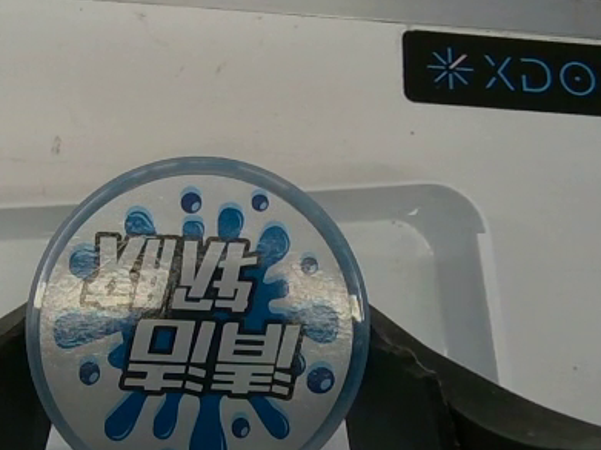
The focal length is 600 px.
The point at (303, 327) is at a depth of 112 mm.
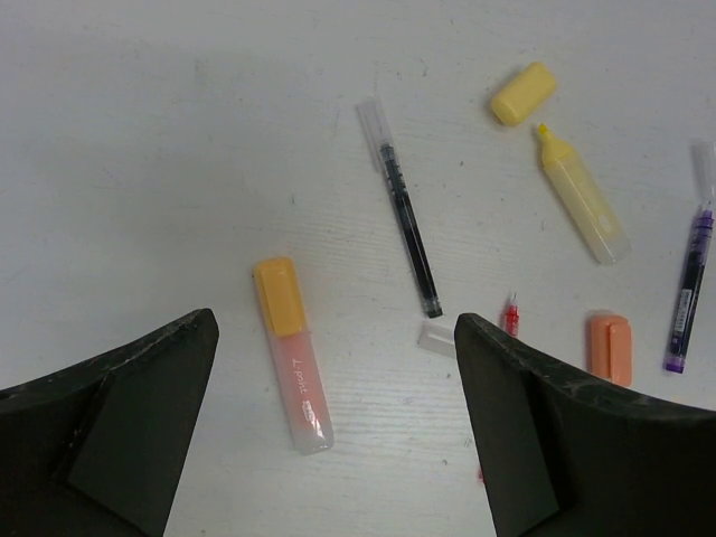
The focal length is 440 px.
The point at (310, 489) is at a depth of 270 mm.
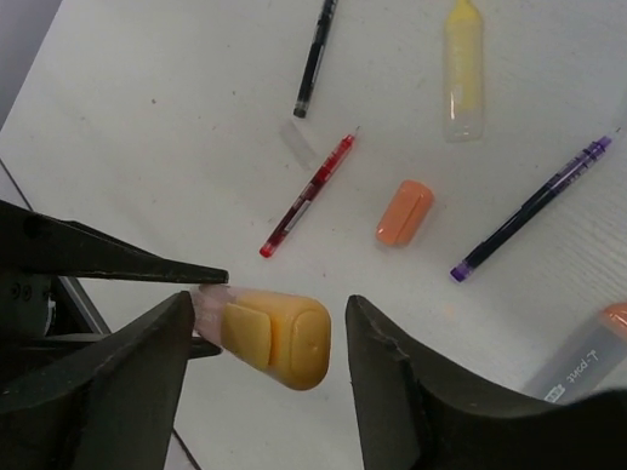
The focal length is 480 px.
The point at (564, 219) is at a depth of 284 mm.
